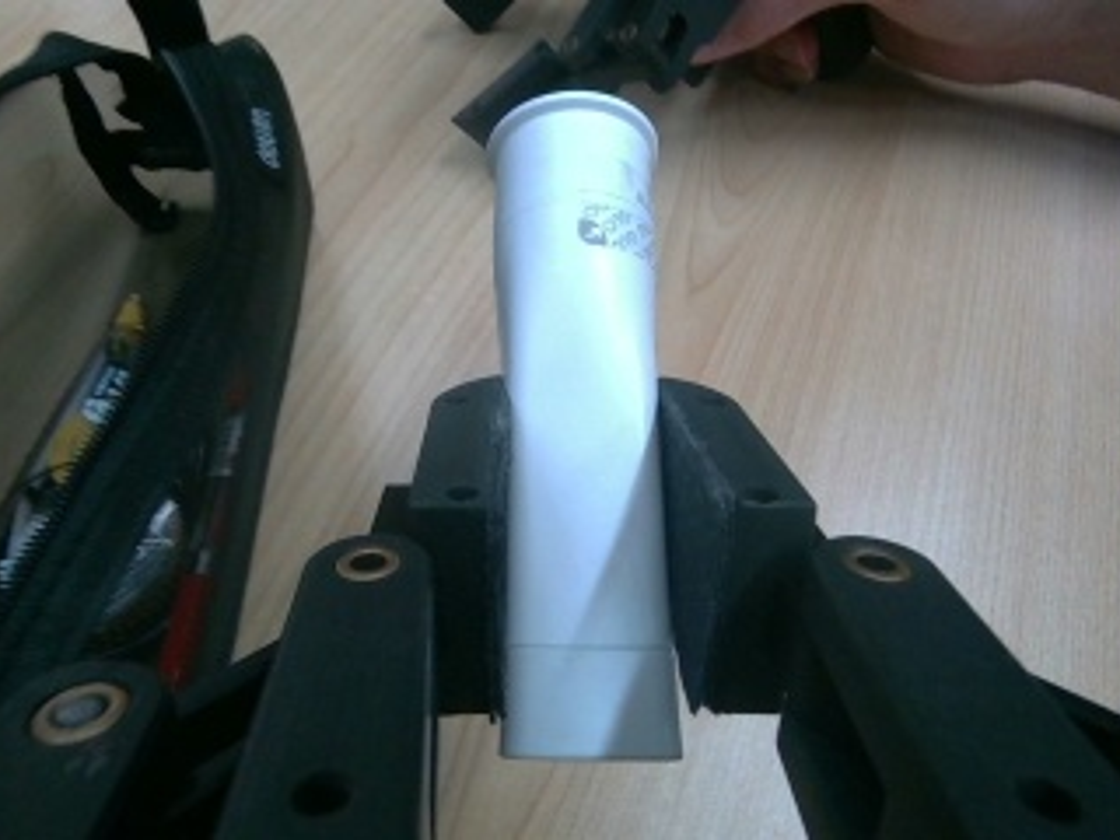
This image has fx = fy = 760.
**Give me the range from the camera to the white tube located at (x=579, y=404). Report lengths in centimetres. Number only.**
10

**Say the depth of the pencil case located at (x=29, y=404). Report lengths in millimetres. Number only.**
207

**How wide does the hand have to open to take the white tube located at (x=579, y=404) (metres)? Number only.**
0.02

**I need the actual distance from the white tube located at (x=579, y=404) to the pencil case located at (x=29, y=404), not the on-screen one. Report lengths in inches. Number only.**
7

